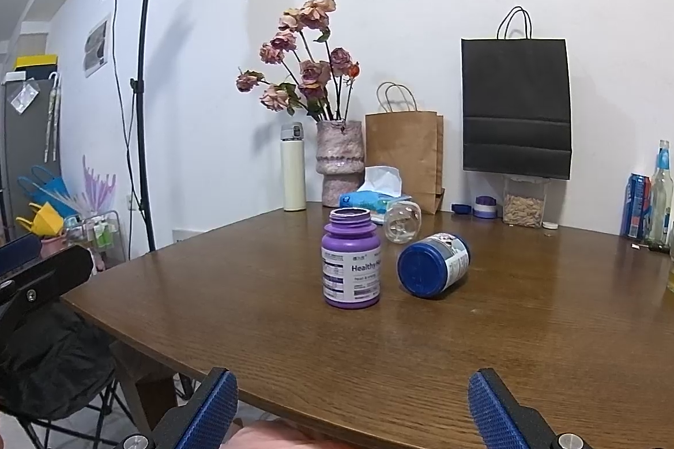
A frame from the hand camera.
(1) Does the blue jar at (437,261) measure more than 80 mm in width?
A: No
B: Yes
Solution: A: No
(2) I'm curious, is the purple bottle narrower than 27 mm?
A: No
B: Yes
Solution: A: No
